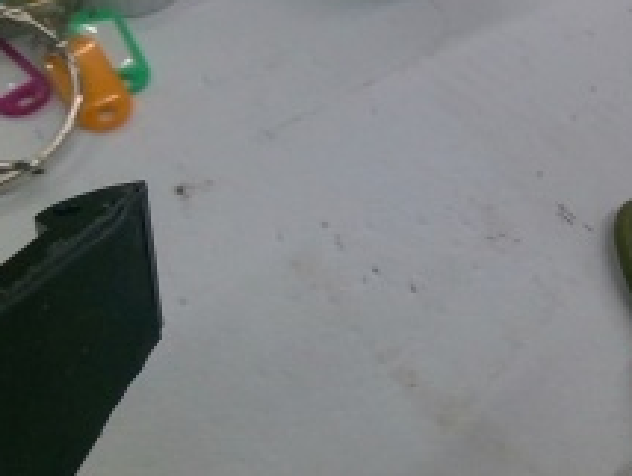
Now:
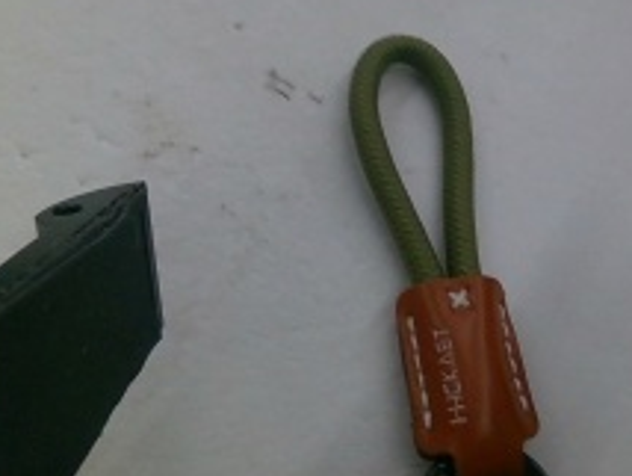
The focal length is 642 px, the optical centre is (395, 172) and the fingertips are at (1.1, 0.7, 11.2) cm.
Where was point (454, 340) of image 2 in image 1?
out of view
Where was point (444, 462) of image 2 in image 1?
out of view
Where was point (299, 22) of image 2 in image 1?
[577, 178]
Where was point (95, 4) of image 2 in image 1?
[456, 144]
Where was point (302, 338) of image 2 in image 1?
[586, 364]
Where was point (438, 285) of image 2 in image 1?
out of view
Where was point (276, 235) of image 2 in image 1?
[568, 301]
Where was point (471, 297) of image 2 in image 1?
out of view
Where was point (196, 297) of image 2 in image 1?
[520, 326]
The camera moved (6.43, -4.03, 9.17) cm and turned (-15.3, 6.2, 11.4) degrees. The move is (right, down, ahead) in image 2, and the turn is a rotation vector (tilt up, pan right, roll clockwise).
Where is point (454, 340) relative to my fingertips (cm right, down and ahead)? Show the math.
Match in image 1: out of view, so can't triangulate
Depth ≈ 12.4 cm
Right of the camera = (x − centre x) × depth / focal length = (454 − 395) × 12.4 / 642 = 1.1 cm
Down from the camera = (y − centre y) × depth / focal length = (340 − 172) × 12.4 / 642 = 3.2 cm
From the fingertips = (right, down, depth) − fingertips = (1.1, 3.2, 12.4) − (1.1, 0.7, 11.2) = (0.0, 2.5, 1.2) cm
Would closing now pinch that exact spot? no
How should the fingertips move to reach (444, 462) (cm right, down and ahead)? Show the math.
Match in image 1: out of view, so can't triangulate
Depth ≈ 11.9 cm
Right of the camera = (x − centre x) × depth / focal length = (444 − 395) × 11.9 / 642 = 0.9 cm
Down from the camera = (y − centre y) × depth / focal length = (462 − 172) × 11.9 / 642 = 5.4 cm
From the fingertips = (right, down, depth) − fingertips = (0.9, 5.4, 11.9) − (1.1, 0.7, 11.2) = (-0.2, 4.7, 0.7) cm
Would closing now pinch that exact spot? no
